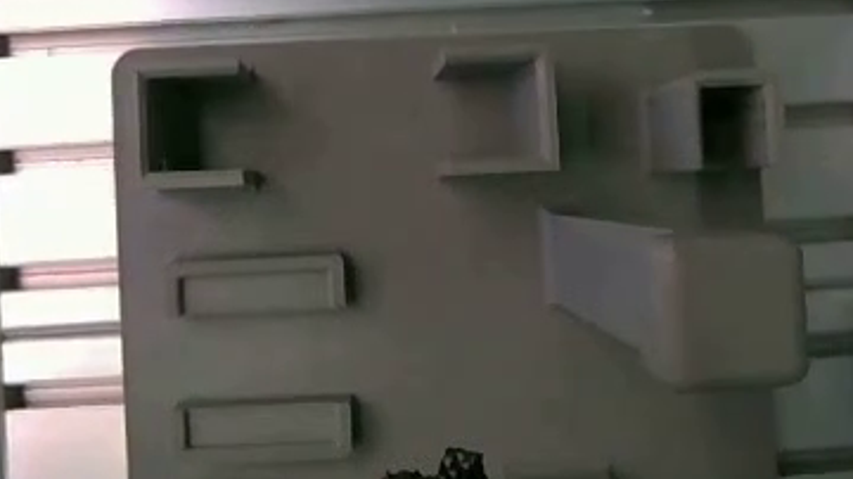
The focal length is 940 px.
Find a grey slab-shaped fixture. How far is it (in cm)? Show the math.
Position in the image: (709, 304)
Edge pixels: (664, 381), (679, 233)
Apparent size = √((679 - 664)² + (381 - 233)²) = 149 px
Actual size ≈ 2.9 cm
Depth = focal length × actual size / apparent size = 940 × 2.9 / 149 = 18.3 cm
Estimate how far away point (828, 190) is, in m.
0.326
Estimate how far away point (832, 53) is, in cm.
32.7
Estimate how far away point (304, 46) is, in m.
0.316
